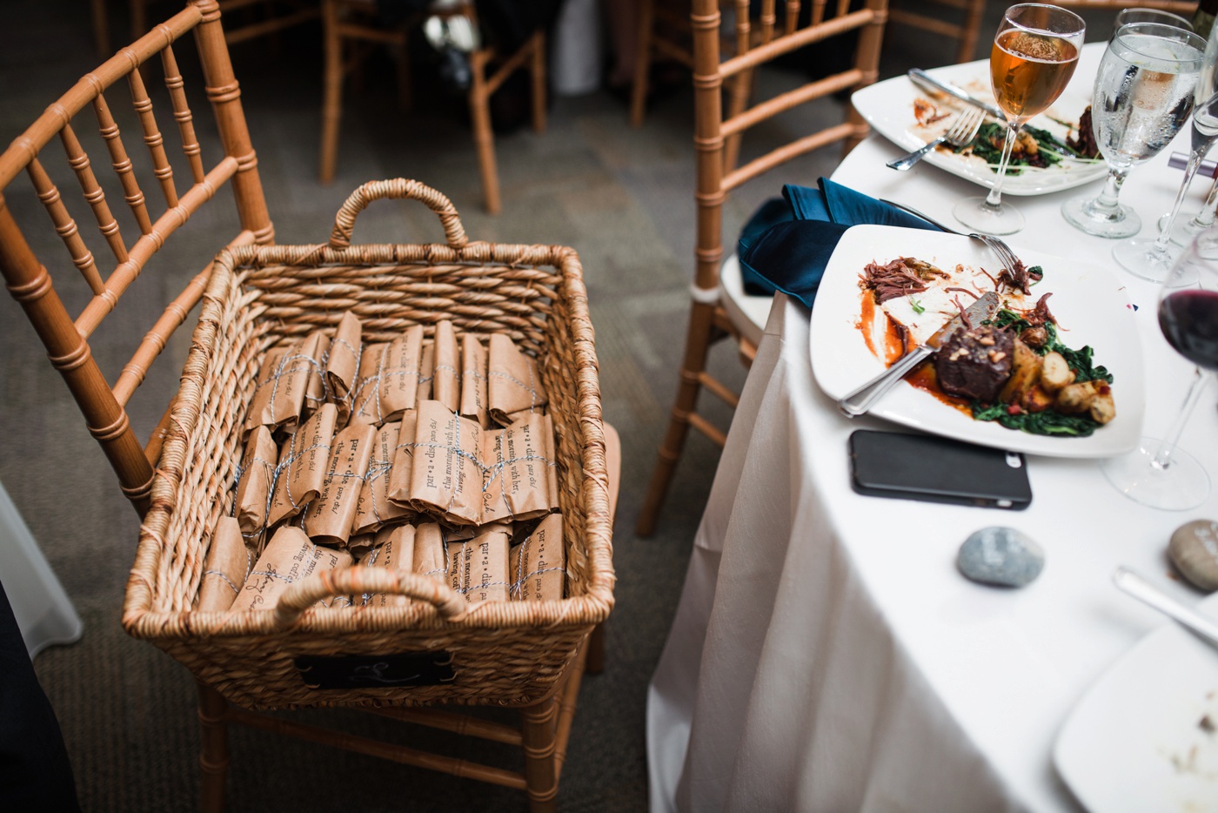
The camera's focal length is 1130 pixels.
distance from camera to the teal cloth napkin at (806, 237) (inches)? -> about 38.7 in
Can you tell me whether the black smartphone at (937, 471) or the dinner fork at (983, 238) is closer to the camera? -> the black smartphone
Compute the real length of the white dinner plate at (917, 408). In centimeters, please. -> about 26.2 cm
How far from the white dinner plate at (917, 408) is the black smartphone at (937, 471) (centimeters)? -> about 5.4 cm
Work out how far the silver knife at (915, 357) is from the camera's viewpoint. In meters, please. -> about 0.858 m
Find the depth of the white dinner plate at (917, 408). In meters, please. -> about 0.833 m
